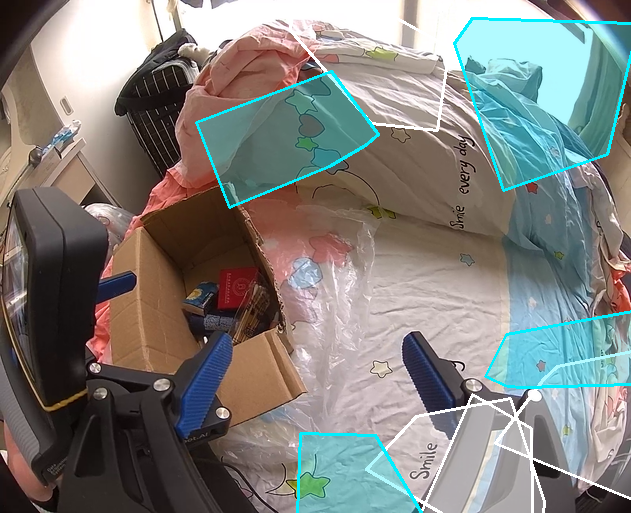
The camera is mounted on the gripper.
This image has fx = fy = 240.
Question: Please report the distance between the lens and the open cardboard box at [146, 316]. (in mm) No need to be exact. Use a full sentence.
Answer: The z-distance from the camera to the open cardboard box at [146, 316] is 242 mm.

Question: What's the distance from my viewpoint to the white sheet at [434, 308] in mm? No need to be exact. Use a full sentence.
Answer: The z-distance from the camera to the white sheet at [434, 308] is 383 mm.

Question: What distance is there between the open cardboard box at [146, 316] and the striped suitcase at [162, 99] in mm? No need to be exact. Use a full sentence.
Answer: A string stretched from the open cardboard box at [146, 316] to the striped suitcase at [162, 99] would measure 728 mm.

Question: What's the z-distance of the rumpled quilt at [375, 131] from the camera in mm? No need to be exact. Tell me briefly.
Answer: The rumpled quilt at [375, 131] sits 355 mm from the camera.

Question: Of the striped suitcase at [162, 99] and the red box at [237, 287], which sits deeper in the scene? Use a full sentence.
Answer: Seen from the camera, of the striped suitcase at [162, 99] and the red box at [237, 287] the further one is the striped suitcase.

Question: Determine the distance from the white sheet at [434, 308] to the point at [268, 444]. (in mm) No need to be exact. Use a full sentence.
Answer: Taking depth into account, the white sheet at [434, 308] and the point at [268, 444] are 348 mm apart.

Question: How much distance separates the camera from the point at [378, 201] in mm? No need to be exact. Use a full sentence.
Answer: Relative to the camera, the point at [378, 201] sits at a depth of 463 mm.

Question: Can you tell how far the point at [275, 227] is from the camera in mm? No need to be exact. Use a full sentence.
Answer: From where the picture was taken, the point at [275, 227] is about 465 mm away.

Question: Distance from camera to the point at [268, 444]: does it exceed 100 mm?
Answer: yes

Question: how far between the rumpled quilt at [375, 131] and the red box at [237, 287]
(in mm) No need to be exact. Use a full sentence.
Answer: distance from the rumpled quilt at [375, 131] to the red box at [237, 287] is roughly 350 mm

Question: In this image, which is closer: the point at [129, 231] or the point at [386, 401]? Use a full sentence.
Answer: Out of the point at [129, 231] and the point at [386, 401], closest to the camera is the point at [386, 401].

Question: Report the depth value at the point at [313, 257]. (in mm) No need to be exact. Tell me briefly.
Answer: The point at [313, 257] sits 438 mm from the camera.

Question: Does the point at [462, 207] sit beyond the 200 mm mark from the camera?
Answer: yes

